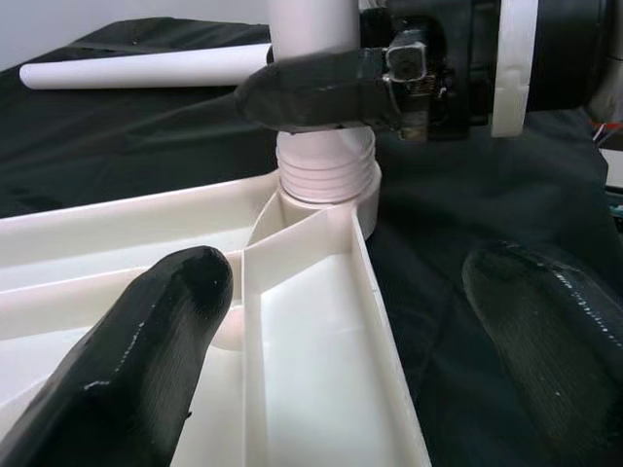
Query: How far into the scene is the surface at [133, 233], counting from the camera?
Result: around 243mm
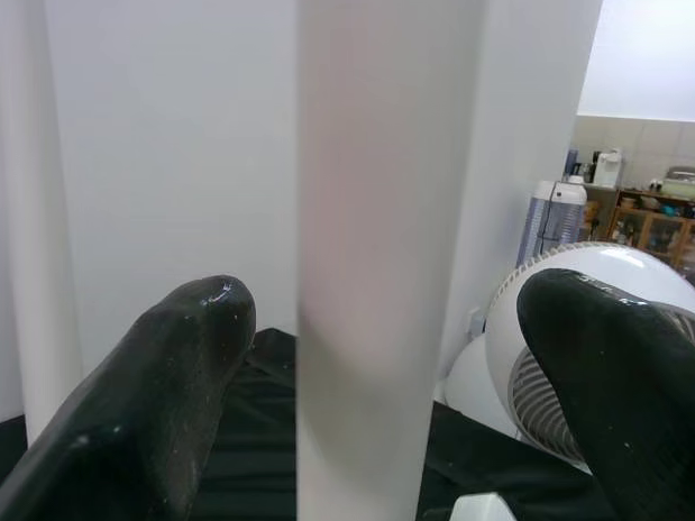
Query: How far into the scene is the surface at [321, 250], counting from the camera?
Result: around 82mm
